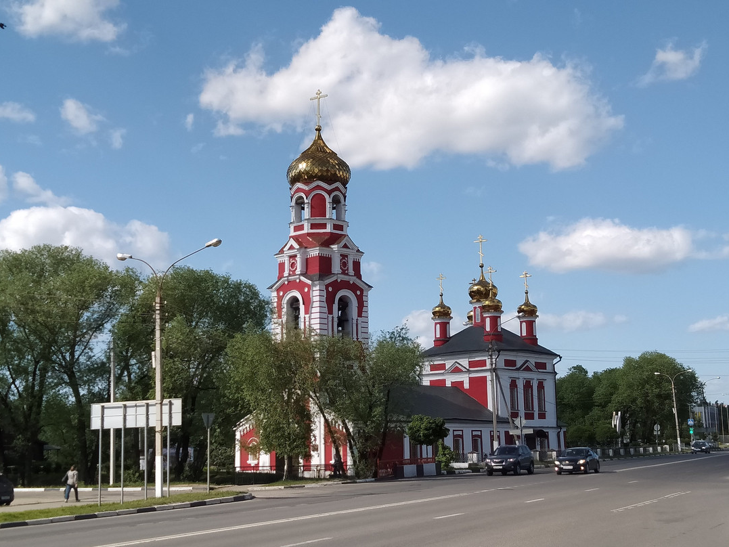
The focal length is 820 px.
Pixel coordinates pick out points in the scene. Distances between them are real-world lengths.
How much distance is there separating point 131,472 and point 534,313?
44.4m

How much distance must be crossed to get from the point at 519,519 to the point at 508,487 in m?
12.7

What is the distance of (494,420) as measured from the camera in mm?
47972

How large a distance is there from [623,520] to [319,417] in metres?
30.5

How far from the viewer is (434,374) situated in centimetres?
7294

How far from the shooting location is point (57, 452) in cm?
5424

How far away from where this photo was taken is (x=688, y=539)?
1427 centimetres

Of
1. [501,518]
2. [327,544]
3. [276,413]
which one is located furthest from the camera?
[276,413]

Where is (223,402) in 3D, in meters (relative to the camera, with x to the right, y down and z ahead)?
(-8.09, 7.37, 46.65)

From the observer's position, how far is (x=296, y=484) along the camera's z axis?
38186mm

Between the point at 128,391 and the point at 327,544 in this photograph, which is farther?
the point at 128,391

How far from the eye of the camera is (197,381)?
47496mm

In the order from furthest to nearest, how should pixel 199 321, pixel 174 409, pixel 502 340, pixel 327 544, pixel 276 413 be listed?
pixel 502 340
pixel 199 321
pixel 276 413
pixel 174 409
pixel 327 544

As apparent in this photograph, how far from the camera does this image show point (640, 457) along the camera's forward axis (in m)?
71.9

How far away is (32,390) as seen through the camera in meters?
45.7

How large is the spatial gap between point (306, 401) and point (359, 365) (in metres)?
3.26

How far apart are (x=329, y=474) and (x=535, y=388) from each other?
3335 centimetres

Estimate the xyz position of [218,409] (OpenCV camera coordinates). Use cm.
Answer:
(-840, 779, 4687)

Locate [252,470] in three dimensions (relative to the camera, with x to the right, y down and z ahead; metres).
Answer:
(-6.77, 11.86, 49.22)

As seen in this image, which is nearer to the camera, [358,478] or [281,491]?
[281,491]

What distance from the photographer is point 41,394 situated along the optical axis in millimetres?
45805

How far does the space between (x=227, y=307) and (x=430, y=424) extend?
14.0 metres

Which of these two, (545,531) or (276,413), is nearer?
(545,531)
